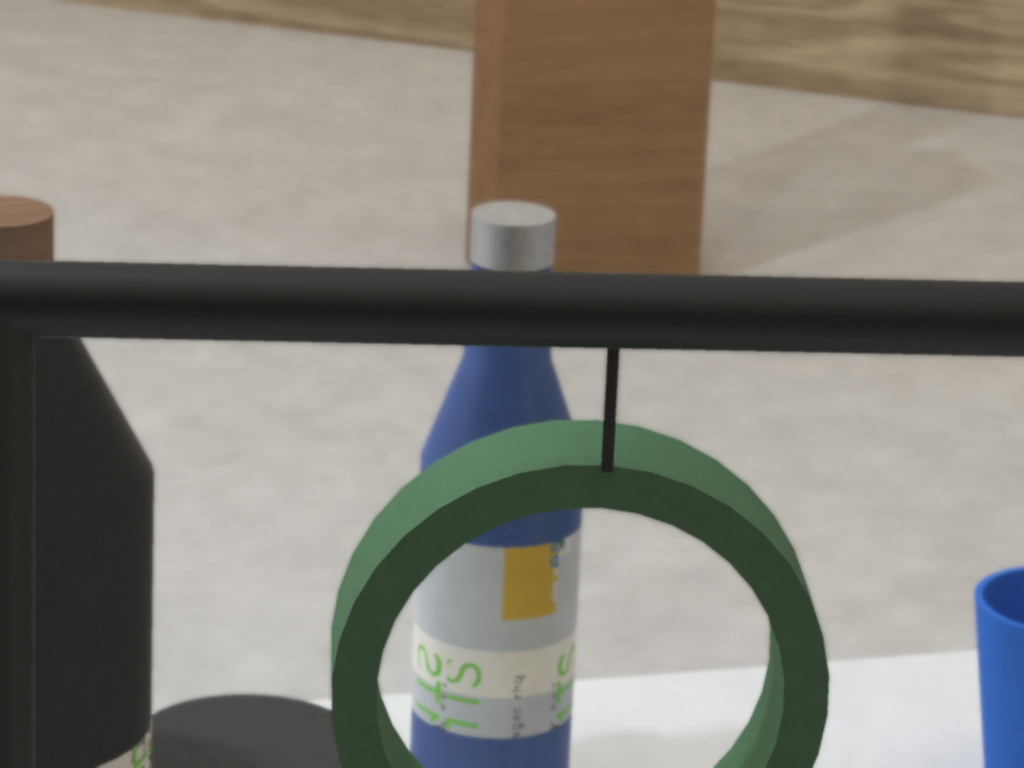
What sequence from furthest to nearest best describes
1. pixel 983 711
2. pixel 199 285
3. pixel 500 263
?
pixel 983 711, pixel 500 263, pixel 199 285

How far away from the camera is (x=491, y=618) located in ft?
4.586

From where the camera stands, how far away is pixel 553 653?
1.412 metres

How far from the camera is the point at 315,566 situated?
3307 millimetres

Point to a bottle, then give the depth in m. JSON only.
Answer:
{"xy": [507, 574], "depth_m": 1.392}

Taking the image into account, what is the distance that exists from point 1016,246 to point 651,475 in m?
3.596

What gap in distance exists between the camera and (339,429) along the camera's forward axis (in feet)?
11.894

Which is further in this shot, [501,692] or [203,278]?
[501,692]

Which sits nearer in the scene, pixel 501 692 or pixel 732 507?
pixel 732 507

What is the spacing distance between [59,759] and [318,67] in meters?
3.779

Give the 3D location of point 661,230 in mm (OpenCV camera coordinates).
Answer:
(156, -160, 4047)

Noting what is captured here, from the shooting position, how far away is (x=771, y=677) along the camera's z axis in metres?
0.740

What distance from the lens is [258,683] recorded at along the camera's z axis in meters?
3.073

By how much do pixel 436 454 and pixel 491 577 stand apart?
0.159ft

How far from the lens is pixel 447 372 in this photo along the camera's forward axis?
3.789m

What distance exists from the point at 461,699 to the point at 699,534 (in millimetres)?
708

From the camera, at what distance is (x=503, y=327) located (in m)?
0.688

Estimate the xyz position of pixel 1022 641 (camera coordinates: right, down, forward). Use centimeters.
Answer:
(18.9, 9.6, 143.7)
